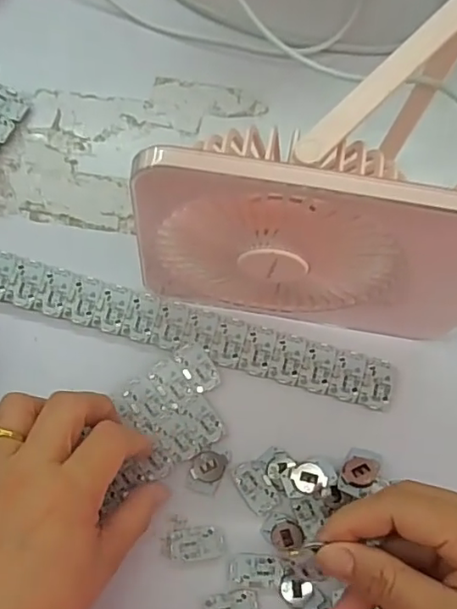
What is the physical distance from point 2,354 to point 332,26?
29.7 centimetres

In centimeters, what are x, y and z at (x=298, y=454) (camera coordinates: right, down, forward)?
(4.0, 9.0, 32.4)

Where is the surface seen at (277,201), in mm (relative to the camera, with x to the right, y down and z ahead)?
(20, -43, 283)

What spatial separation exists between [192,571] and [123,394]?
4.27 inches

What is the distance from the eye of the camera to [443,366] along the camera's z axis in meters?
0.349

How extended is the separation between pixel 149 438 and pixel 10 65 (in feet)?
0.854

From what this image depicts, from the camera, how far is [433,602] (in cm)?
21.8

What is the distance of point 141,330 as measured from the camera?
33.8cm

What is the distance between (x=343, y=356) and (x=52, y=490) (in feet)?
0.623

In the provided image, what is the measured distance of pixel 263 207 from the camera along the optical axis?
0.931ft

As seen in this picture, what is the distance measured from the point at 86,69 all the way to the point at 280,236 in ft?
0.661

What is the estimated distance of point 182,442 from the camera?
12.46 inches

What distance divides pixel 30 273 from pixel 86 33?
170 millimetres

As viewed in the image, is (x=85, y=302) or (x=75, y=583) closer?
(x=75, y=583)

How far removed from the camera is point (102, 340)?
0.333m

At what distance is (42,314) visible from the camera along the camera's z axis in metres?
0.335

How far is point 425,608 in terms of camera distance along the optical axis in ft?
0.719

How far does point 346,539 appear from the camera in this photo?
24.6cm

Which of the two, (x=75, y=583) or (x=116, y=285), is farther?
(x=116, y=285)

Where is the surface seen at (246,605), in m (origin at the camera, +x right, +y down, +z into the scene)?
(0.010, 0.168, 0.288)
